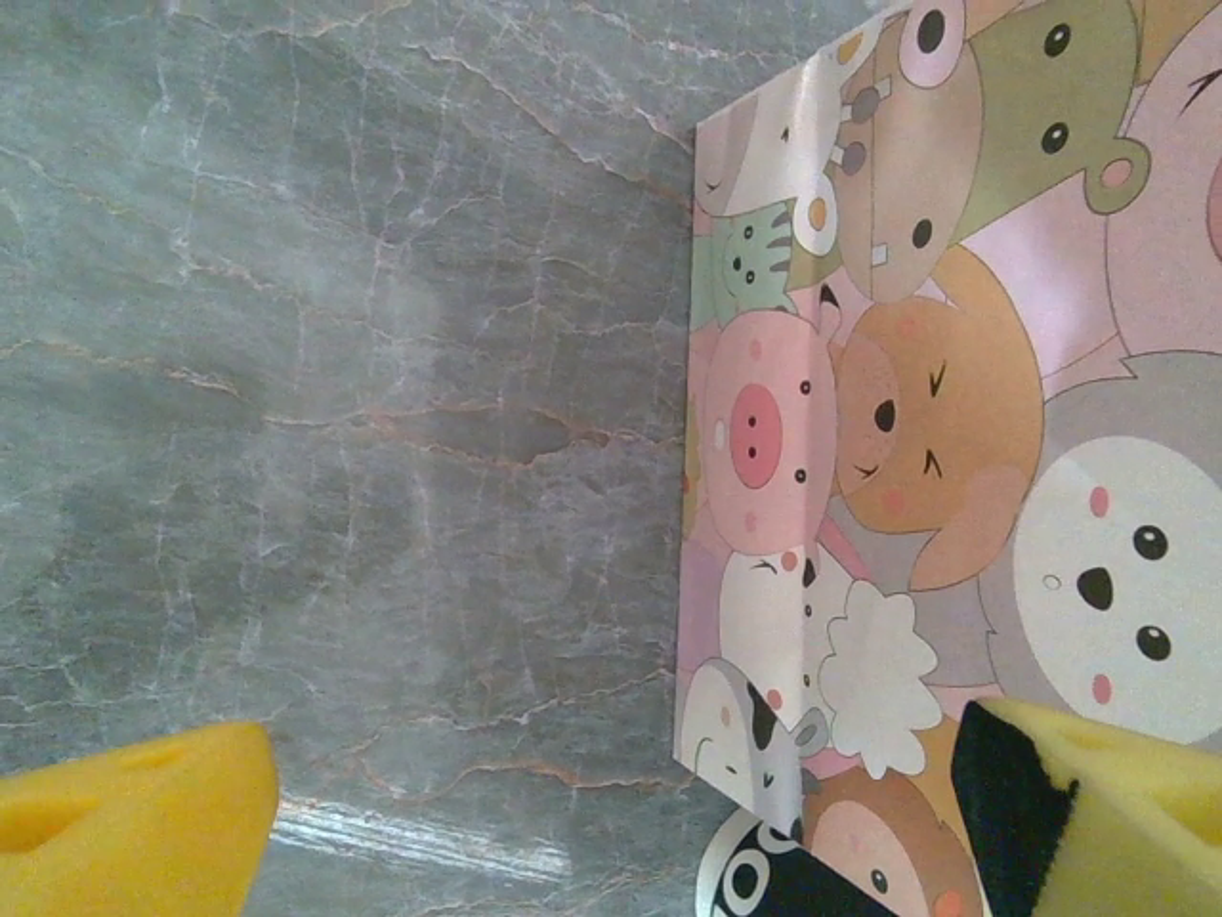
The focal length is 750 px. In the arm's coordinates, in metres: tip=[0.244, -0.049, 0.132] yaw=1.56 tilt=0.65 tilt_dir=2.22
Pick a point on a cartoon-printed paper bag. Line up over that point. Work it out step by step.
Cartoon-printed paper bag: pixel (951, 469)
Where the gripper would land: (375, 566)
Error right in the image ≈ 0.092 m
Error up in the image ≈ 0.027 m
Image right, in the arm's axes = (cos(yaw), sin(yaw)) = (cos(1.56), sin(1.56)) = (0.011, 1.000)
Image up, in the arm's axes = (-sin(yaw), cos(yaw)) = (-1.000, 0.011)
Move = error right · image right + error up · image up = 0.092 · (0.011, 1.000) + 0.027 · (-1.000, 0.011) = (-0.026, 0.092) m
New position = tip + move = (0.244, -0.049) + (-0.026, 0.092) = (0.218, 0.043) m
Distance to move = √((-0.026)² + 0.092²) = 0.096 m
Already lined up (within 0.02 m)? 0.096 ≥ 0.02, so no
